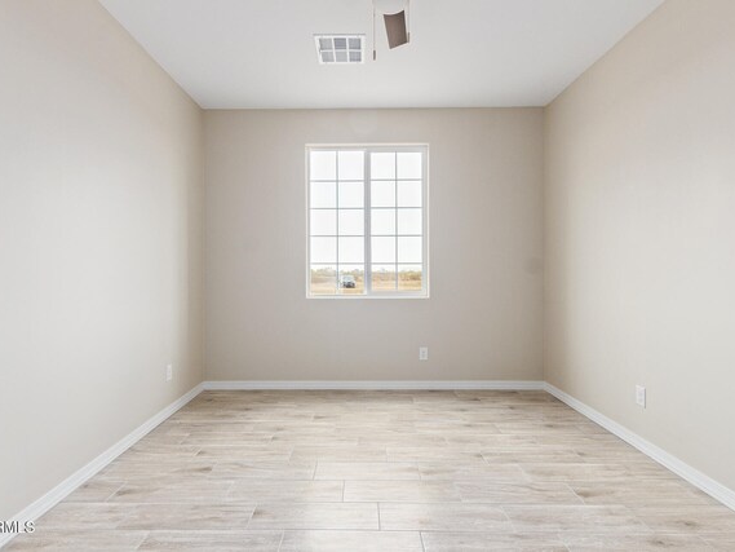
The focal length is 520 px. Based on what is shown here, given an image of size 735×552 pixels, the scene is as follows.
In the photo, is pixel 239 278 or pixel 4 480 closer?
pixel 4 480

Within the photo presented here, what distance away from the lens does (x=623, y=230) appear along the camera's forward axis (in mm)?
3608

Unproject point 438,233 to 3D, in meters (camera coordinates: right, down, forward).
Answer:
(0.68, -0.41, 5.05)

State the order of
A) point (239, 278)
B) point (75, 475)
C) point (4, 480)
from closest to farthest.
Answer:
point (4, 480) → point (75, 475) → point (239, 278)

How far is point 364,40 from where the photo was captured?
3.58 m

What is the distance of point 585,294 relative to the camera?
4.21 metres

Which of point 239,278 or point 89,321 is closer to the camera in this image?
point 89,321

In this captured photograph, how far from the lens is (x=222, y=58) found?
383 cm

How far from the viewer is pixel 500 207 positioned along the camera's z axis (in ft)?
16.6

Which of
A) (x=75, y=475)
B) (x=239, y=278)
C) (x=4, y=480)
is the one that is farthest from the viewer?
(x=239, y=278)

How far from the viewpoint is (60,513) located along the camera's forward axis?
2.43 meters

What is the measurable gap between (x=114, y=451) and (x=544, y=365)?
3.79m

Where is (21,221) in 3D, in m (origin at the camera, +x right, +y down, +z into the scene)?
(-1.53, -0.24, 2.28)

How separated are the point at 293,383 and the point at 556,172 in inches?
124

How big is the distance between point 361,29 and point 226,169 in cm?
217

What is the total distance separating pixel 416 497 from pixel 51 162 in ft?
8.03

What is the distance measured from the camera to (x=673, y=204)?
304cm

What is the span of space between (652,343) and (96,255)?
3.37 metres

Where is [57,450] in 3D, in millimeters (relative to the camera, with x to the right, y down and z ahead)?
(-1540, 866, 2565)

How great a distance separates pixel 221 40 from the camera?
11.6 feet

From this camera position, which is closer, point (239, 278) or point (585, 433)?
point (585, 433)

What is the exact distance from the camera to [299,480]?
112 inches

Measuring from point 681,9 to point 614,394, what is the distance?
2456 mm
